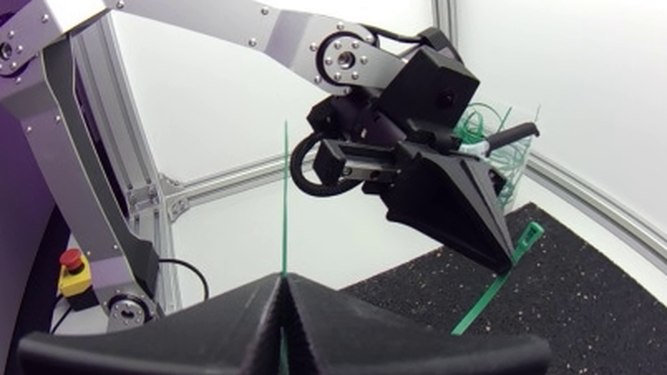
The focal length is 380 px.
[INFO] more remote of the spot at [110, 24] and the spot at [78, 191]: spot at [110, 24]
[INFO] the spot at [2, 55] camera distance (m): 0.204
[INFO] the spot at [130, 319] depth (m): 0.317
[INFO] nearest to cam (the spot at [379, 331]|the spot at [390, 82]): spot at [379, 331]
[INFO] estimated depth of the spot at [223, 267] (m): 0.565
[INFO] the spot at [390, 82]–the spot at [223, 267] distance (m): 0.424
